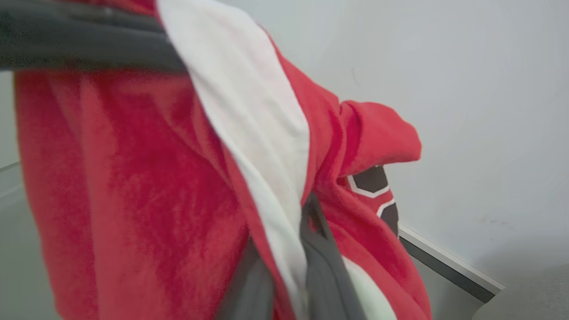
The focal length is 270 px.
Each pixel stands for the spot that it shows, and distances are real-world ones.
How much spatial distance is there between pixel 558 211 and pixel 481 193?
0.116m

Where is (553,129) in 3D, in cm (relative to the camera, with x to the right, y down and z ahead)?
(39.7, -4.7, 36.4)

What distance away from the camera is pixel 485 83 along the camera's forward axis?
16.04 inches

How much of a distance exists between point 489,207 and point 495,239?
0.250ft

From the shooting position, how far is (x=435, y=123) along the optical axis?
1.597 feet

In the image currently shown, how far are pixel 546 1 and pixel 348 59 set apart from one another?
0.319 metres

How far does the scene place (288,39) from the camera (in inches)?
25.72

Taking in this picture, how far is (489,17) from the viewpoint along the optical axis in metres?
0.372

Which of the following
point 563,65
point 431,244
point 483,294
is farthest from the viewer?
point 431,244

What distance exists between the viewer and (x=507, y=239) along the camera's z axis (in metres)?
0.472

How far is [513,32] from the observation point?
1.177 ft

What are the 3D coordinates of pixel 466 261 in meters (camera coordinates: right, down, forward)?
(0.404, 0.225, 0.548)

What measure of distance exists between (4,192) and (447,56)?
905 mm

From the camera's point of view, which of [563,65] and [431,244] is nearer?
[563,65]

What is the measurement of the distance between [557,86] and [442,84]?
0.156 metres

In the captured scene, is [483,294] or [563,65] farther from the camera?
[483,294]

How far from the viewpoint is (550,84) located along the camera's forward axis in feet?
1.144

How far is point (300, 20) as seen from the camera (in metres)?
0.609

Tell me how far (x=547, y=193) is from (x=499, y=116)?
0.152 m

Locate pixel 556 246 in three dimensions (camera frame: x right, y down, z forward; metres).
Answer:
(0.475, 0.150, 0.414)

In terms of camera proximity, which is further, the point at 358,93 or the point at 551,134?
the point at 358,93

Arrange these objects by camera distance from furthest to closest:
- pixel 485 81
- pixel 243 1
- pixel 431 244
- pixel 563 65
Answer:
pixel 243 1 > pixel 431 244 > pixel 485 81 > pixel 563 65

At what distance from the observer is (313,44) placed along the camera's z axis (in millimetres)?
610
